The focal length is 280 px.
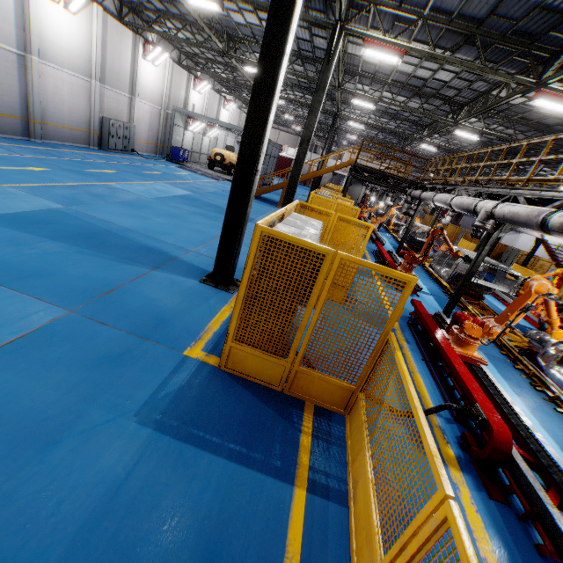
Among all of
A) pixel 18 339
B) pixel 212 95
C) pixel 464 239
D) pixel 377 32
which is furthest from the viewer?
pixel 212 95

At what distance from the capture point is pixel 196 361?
4211 millimetres

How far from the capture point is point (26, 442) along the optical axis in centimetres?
264

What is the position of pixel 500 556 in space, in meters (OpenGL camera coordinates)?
(2.29, -2.88, -2.95)

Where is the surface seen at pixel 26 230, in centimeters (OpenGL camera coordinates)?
(-573, 116, -634)

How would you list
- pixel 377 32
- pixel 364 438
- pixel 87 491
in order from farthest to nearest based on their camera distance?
1. pixel 377 32
2. pixel 364 438
3. pixel 87 491

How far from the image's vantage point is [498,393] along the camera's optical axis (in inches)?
211

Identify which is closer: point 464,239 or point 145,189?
point 145,189

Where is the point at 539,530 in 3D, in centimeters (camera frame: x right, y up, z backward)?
(298, -288, -325)

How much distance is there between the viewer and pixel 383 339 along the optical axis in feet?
11.7

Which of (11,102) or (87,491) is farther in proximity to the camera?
(11,102)

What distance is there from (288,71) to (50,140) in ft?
49.9

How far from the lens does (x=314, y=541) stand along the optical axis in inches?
102

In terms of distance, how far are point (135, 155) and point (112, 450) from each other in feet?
84.8

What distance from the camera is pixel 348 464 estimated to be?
11.0 feet

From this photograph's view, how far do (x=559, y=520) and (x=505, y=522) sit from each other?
0.52 metres

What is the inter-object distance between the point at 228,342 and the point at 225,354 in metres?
0.22

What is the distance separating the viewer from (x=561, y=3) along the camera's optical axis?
7.99m

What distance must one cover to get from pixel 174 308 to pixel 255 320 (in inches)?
83.1

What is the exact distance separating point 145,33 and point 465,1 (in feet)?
73.1

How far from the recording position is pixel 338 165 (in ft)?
61.7

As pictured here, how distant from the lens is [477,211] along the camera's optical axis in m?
8.37

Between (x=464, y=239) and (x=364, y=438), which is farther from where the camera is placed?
(x=464, y=239)
